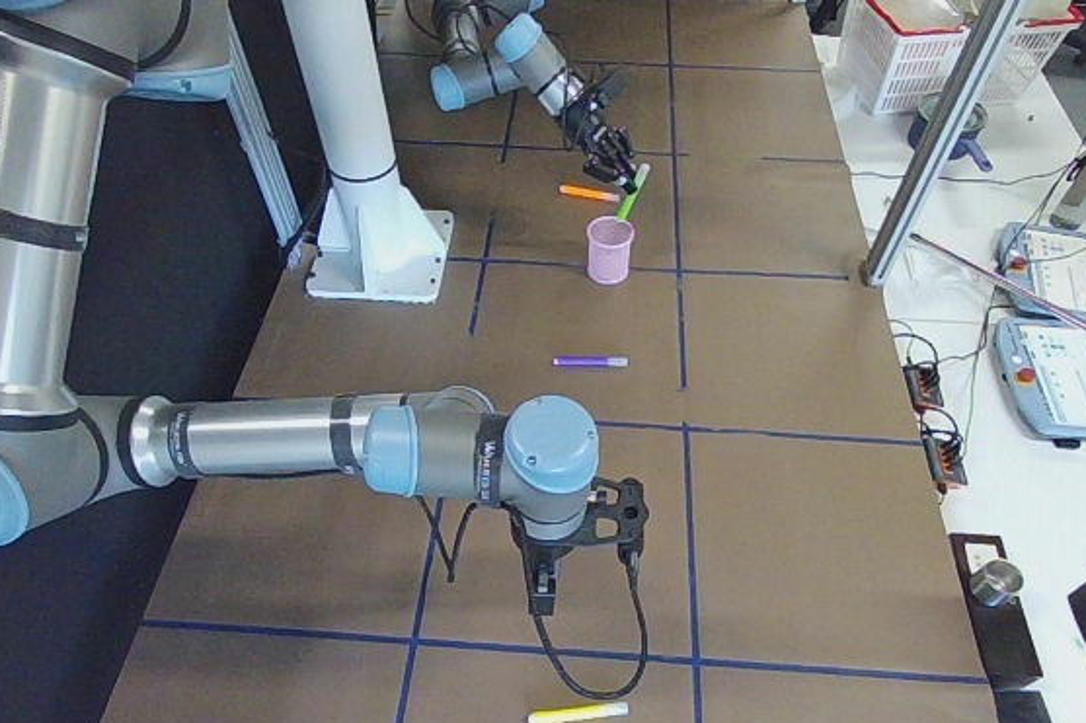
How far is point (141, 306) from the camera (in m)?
1.13
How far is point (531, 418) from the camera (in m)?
0.57
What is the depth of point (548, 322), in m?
1.38
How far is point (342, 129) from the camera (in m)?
1.20
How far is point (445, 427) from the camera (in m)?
0.59
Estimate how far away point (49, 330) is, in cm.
59.2
